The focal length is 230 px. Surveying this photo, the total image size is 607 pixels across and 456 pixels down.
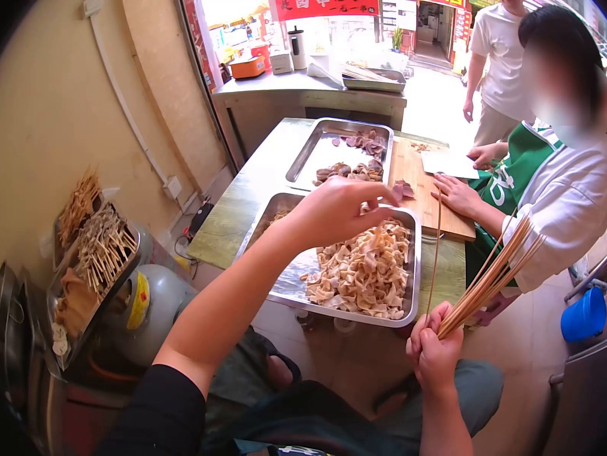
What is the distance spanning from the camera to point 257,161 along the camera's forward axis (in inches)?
26.97

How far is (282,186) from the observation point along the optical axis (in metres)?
0.586

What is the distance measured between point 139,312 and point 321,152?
26.14 inches

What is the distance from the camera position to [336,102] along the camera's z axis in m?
0.853

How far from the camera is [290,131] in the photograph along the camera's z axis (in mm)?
764

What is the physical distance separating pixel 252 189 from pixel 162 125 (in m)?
0.679

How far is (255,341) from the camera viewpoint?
47.6 cm

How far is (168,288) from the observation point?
506 millimetres

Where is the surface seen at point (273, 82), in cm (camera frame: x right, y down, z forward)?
(-14.6, -66.9, 92.1)

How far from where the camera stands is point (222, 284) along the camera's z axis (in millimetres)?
268

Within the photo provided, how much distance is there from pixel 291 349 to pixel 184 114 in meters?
1.177

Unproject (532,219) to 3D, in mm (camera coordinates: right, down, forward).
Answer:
(454, -15, 293)

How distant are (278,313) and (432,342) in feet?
2.495

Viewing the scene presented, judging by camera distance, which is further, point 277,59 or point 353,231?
point 277,59

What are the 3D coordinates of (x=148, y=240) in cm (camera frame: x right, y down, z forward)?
(-57.2, 4.9, 72.2)

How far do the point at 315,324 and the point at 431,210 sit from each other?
0.614 m

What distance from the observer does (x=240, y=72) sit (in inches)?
38.31

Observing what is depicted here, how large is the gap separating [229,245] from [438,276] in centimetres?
46.8

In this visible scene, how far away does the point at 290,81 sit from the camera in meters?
0.908
